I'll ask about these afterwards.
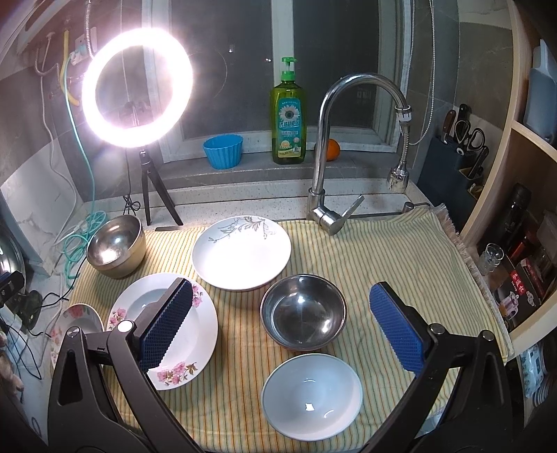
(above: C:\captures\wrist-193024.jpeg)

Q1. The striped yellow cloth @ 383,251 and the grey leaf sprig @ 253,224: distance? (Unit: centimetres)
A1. ~27.1cm.

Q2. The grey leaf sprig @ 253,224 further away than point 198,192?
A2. No.

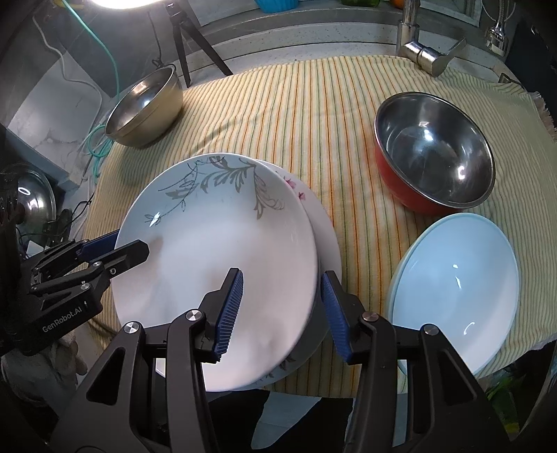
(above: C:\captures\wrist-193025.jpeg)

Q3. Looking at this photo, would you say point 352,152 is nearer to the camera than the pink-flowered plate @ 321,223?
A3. No.

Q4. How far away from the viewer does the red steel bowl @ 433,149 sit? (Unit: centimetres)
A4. ~15.4cm.

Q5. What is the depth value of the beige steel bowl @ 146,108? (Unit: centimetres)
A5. ~20.8cm.

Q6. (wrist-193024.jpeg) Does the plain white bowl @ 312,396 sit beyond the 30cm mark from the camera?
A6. No.

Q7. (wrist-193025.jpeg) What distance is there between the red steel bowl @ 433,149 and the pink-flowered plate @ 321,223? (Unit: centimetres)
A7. ~13.2cm.

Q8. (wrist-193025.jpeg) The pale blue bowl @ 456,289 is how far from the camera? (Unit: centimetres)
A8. ~11.5cm.

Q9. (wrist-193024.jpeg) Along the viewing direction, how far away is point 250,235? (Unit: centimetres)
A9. ~43.8cm.

